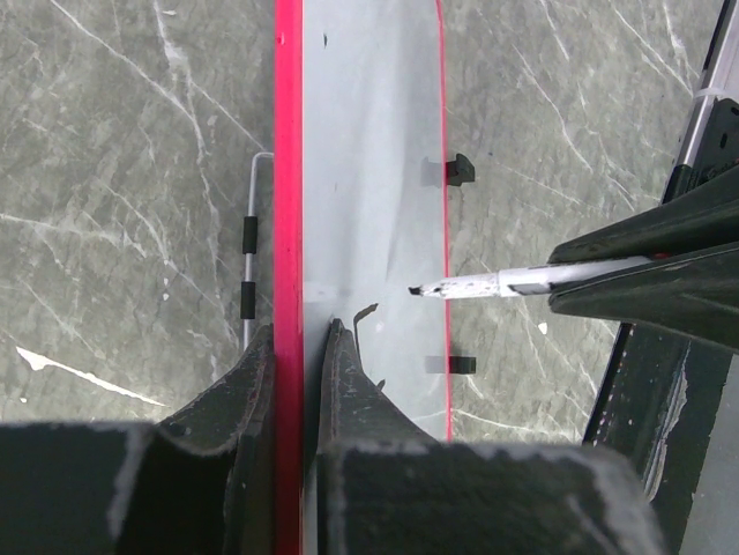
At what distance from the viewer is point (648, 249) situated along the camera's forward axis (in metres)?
0.16

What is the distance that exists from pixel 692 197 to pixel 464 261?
0.26 metres

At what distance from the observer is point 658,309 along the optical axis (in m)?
0.16

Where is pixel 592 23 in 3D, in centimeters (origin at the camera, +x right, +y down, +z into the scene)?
(20.6, -23.5, 47.7)

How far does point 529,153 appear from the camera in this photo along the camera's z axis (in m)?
0.44

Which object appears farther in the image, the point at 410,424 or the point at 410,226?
the point at 410,226

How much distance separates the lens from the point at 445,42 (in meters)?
0.42

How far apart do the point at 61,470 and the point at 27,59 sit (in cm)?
39.0

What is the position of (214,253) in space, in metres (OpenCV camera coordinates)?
(-0.111, -0.017, 0.349)

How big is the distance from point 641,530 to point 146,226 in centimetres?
35.2

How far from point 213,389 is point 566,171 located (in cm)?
42.8

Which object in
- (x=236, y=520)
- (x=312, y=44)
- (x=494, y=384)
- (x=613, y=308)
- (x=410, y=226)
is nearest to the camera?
(x=236, y=520)

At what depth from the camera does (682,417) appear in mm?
469

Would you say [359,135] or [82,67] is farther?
[82,67]

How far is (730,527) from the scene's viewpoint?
0.48 m

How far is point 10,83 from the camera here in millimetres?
313

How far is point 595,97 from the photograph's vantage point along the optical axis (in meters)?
0.47
